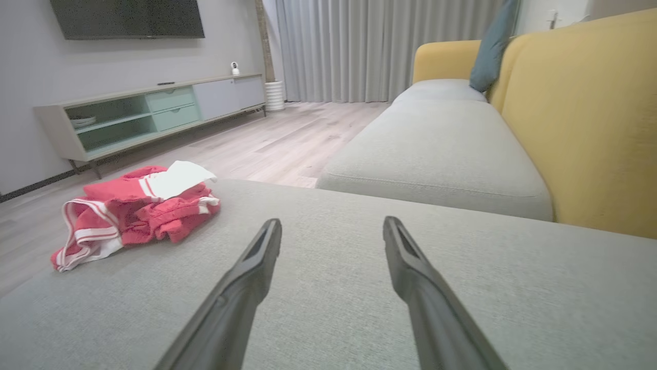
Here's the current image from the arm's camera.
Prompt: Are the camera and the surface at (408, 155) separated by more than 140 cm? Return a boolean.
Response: False

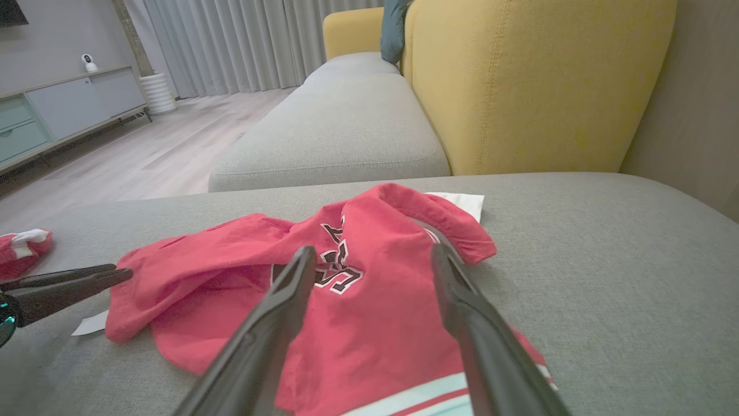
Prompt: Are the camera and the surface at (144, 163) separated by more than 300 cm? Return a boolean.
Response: False

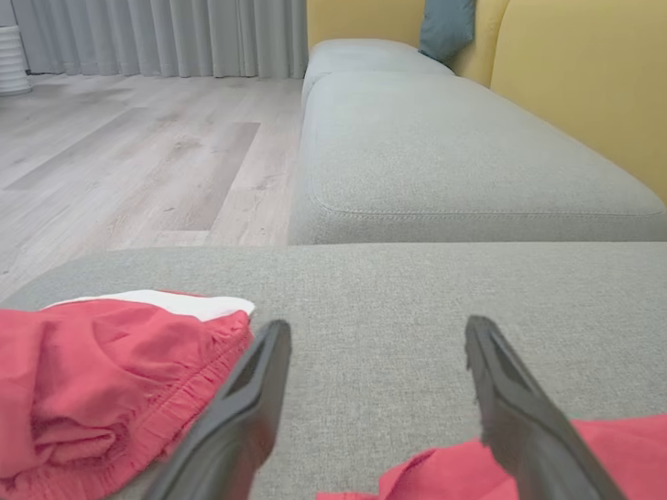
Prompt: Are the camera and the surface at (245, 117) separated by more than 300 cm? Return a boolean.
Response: False

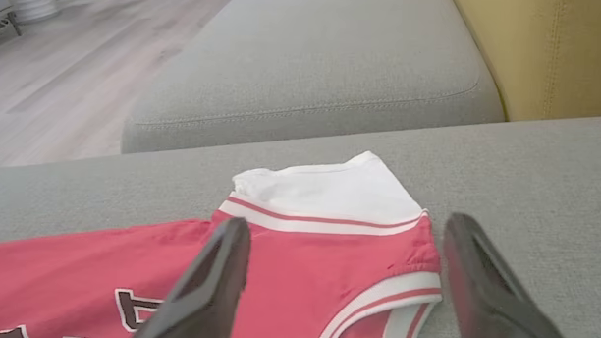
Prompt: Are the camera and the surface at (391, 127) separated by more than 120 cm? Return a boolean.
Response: False

